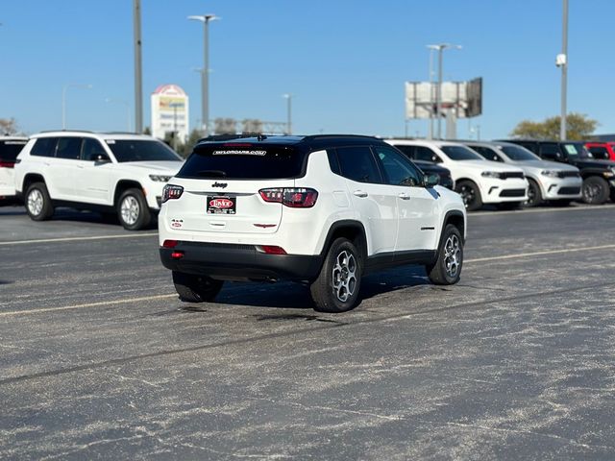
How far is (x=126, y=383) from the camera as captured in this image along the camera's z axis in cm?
709

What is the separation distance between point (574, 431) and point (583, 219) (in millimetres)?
18690

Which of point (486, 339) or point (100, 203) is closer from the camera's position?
point (486, 339)

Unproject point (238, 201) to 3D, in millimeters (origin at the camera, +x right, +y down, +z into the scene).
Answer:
(-621, -265, 9703)

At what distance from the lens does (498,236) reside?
18.9 meters

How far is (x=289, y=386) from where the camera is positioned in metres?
7.01

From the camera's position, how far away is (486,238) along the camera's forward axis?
60.8ft

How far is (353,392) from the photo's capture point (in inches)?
270

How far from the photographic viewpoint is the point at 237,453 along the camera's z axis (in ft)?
18.0

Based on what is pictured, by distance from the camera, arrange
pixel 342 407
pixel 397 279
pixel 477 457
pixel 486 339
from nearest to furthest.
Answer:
pixel 477 457 → pixel 342 407 → pixel 486 339 → pixel 397 279

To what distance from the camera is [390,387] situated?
699cm

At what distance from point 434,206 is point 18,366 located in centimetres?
565

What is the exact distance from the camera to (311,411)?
636 centimetres

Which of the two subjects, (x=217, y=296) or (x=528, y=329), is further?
(x=217, y=296)

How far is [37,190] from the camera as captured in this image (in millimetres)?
21984

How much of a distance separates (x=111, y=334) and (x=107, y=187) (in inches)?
464

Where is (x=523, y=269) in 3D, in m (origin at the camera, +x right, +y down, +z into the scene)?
(2.78, 0.50, 13.83)

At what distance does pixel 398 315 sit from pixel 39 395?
4.14 meters

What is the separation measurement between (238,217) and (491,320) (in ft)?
8.11

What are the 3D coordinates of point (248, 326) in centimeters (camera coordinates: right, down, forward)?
(-52, 83, 938)

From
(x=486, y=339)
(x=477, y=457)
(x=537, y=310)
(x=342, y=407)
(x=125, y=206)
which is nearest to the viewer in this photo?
(x=477, y=457)

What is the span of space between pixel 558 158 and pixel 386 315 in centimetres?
2279

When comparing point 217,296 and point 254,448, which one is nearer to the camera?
point 254,448
